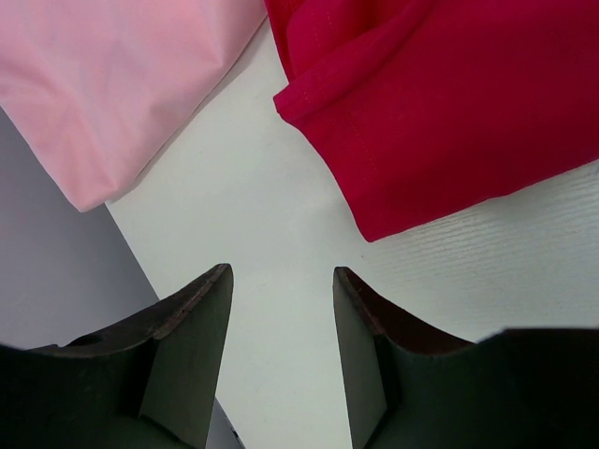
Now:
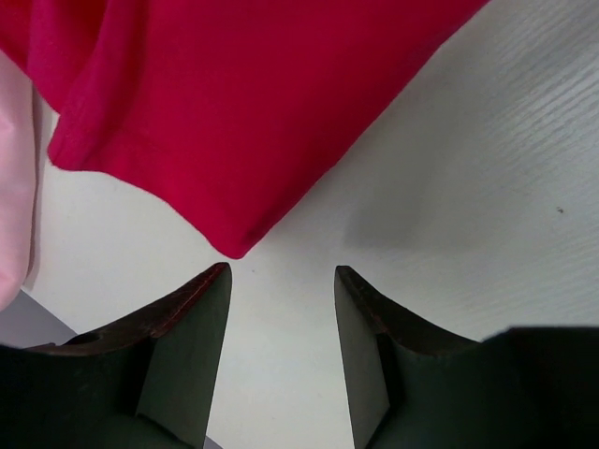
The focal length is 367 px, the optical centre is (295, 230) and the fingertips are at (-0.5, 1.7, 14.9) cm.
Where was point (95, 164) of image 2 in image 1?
[302, 122]
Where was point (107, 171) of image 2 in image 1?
[303, 131]
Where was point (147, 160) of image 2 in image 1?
[340, 135]
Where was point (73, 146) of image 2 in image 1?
[305, 103]
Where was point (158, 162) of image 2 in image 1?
[348, 140]
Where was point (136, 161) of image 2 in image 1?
[331, 132]
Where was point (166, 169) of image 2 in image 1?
[351, 149]
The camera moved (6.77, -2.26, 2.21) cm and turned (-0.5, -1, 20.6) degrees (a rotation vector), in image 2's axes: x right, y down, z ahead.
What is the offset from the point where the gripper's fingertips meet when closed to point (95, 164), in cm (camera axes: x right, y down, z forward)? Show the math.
In image 1: (302, 122)
Lens distortion: small
Corrected for the turn = (302, 122) rotated by (0.5, 1, -20.6) degrees = (269, 122)
Parallax in x = 269 − 95 = 174 px
Pixels from centre = 269 − 295 = -26 px
Depth = (focal length × move right − pixels from centre × move ahead) ÷ parallax = (367 × 6.77 − (-26) × 2.21) ÷ 174 = (2484.59 − (-57.46)) ÷ 174 = 2542.05 ÷ 174 = 14.6 cm
Right of the camera = (x − centre x) × depth ÷ focal length = (95 − 295) × 14.6 ÷ 367 = -8.0 cm
Down from the camera = (y − centre y) × depth ÷ focal length = (164 − 230) × 14.6 ÷ 367 = -2.6 cm
From the fingertips = (right, down, depth) − fingertips = (-8.0, -2.6, 14.6) − (-0.5, 1.7, 14.9) = (-7.5, -4.3, -0.3) cm
Is that point where the fingertips would close? no
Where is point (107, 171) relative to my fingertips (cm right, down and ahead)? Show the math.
In image 1: (303, 131)
Lens distortion: small
Corrected for the turn = (303, 131) rotated by (0.5, 1, -20.6) degrees = (273, 130)
Parallax in x = 273 − 107 = 166 px
Pixels from centre = 273 − 295 = -22 px
Depth = (focal length × move right − pixels from centre × move ahead) ÷ parallax = (367 × 6.77 − (-22) × 2.21) ÷ 166 = (2484.59 − (-48.62)) ÷ 166 = 2533.21 ÷ 166 = 15.3 cm
Right of the camera = (x − centre x) × depth ÷ focal length = (107 − 295) × 15.3 ÷ 367 = -7.8 cm
Down from the camera = (y − centre y) × depth ÷ focal length = (171 − 230) × 15.3 ÷ 367 = -2.5 cm
From the fingertips = (right, down, depth) − fingertips = (-7.8, -2.5, 15.3) − (-0.5, 1.7, 14.9) = (-7.3, -4.2, 0.4) cm
Is that point where the fingertips would close? no
